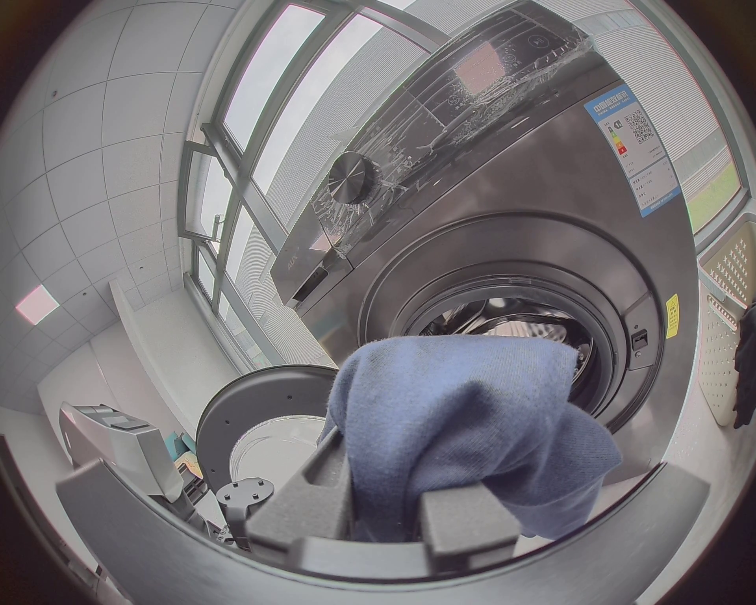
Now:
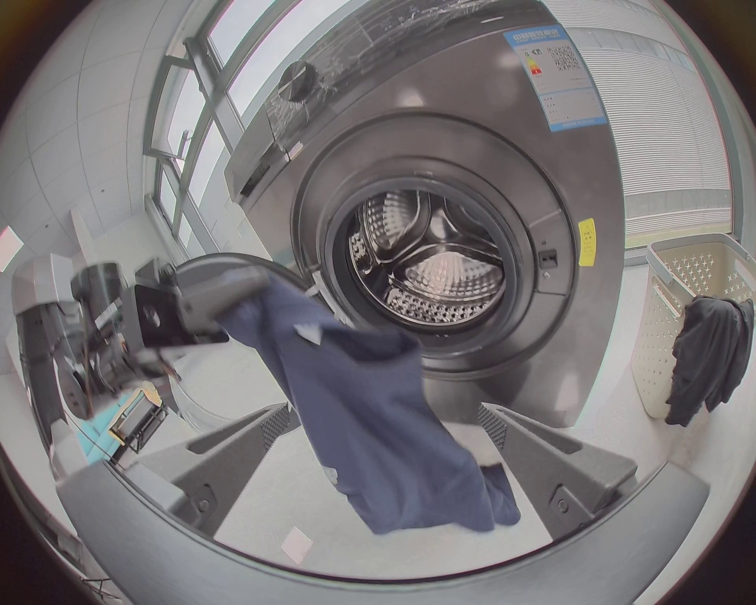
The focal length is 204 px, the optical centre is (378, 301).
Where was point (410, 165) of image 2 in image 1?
[499, 270]
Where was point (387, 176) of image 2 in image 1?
[472, 284]
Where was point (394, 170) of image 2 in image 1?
[481, 277]
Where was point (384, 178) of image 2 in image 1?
[469, 287]
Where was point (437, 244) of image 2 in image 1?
[498, 317]
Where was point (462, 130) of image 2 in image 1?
[554, 228]
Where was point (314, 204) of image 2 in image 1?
[384, 313]
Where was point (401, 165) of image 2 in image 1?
[488, 271]
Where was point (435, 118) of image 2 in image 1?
[524, 218]
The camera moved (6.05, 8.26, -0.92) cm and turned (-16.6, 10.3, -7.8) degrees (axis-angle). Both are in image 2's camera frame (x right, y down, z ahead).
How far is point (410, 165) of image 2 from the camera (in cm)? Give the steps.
Same point in image 1: (499, 270)
Lens distortion: too large to triangulate
Estimated depth ≈ 20.7 cm
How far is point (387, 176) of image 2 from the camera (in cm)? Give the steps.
Same point in image 1: (472, 284)
Lens distortion: too large to triangulate
Estimated depth ≈ 22.4 cm
